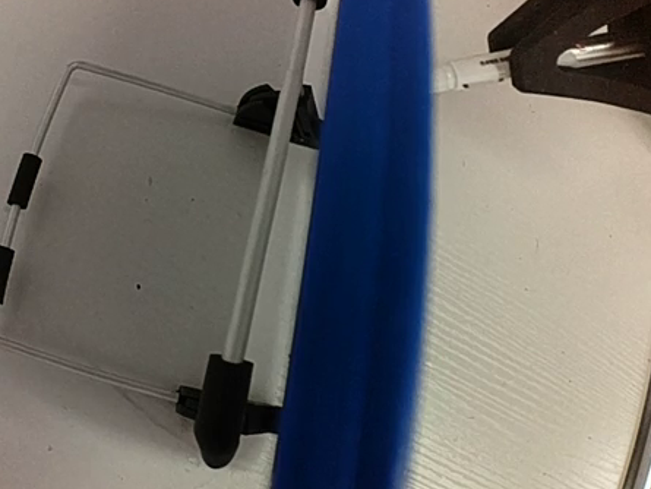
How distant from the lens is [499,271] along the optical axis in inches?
11.86

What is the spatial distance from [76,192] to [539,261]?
28.6 cm

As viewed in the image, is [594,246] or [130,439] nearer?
[130,439]

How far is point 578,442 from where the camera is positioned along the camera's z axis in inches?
11.23

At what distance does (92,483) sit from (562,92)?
24.8 cm

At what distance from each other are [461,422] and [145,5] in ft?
1.04

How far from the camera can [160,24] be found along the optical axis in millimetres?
280

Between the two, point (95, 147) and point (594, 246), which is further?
point (594, 246)

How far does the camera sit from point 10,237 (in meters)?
0.21

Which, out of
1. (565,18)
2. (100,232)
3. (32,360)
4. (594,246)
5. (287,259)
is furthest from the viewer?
(594,246)

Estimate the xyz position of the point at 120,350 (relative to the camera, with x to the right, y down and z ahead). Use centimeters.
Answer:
(-9.7, 5.0, 21.8)

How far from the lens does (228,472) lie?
0.22 metres

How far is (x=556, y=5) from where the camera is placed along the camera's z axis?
0.14 m

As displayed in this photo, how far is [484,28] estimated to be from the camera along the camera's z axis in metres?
0.38

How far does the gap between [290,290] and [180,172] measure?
86mm

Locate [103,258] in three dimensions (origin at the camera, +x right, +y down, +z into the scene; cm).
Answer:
(-10.9, 0.6, 22.8)

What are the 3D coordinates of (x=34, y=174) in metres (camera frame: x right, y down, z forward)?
(-0.145, -0.036, 0.219)

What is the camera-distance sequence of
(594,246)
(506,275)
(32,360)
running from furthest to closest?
(594,246), (506,275), (32,360)

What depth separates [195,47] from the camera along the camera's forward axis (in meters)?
0.28

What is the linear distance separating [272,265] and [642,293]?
30.1cm

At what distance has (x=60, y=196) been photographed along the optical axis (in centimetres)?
23.0

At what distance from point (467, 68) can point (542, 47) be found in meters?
0.03
